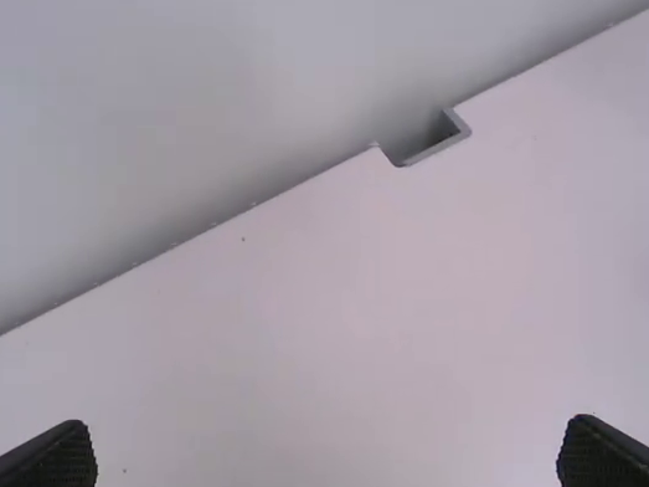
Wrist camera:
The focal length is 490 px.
Operator: Distance of the spot at pixel x=459, y=322 from the lens?
Robot: About 0.299 m
Operator: I need to know if the spot at pixel x=464, y=138 is closer than 0.8 m to the camera.
Robot: Yes
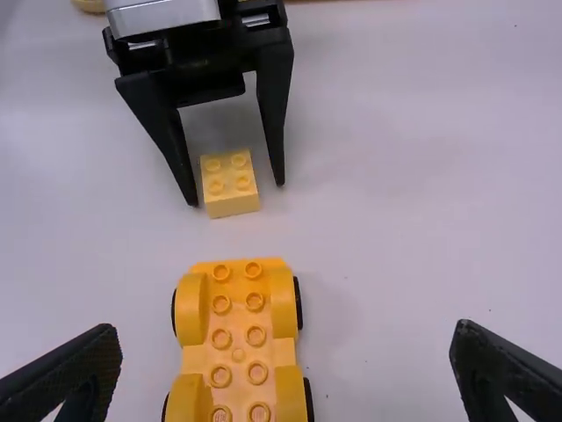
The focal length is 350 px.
Operator: Distance of the spot at pixel x=341, y=284 from the lens?
Robot: About 0.193 m
Operator: I need to know if the spot at pixel x=39, y=109 is closer than 0.6 m to the camera.
Robot: Yes
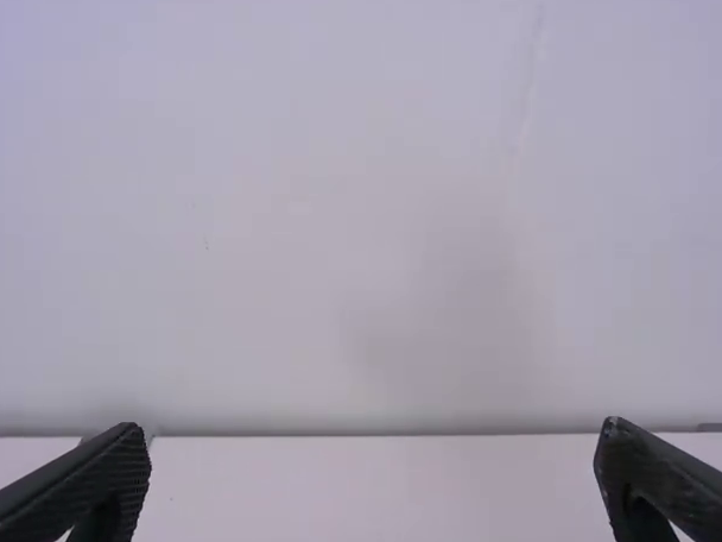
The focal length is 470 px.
Operator: Distance of the spot at pixel x=569, y=320 from the lens?
Robot: About 0.366 m
Operator: I need to know if the spot at pixel x=568, y=88 is closer than 0.1 m to the camera.
Robot: No
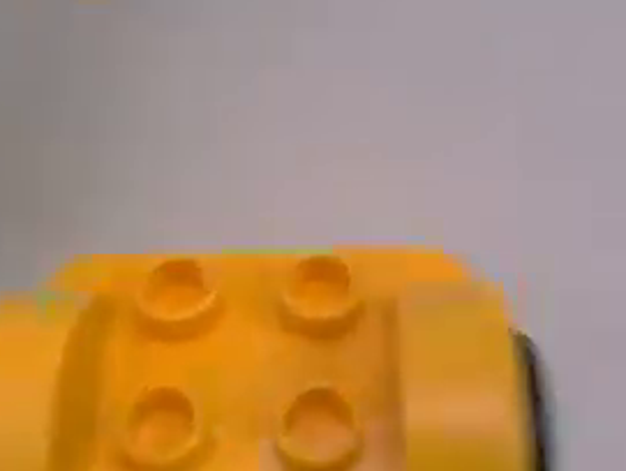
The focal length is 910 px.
Operator: Distance of the spot at pixel x=481, y=47 from the lens?
Robot: About 0.156 m
Operator: I need to know if the spot at pixel x=555, y=308 is closer than 0.3 m to the camera.
Robot: Yes
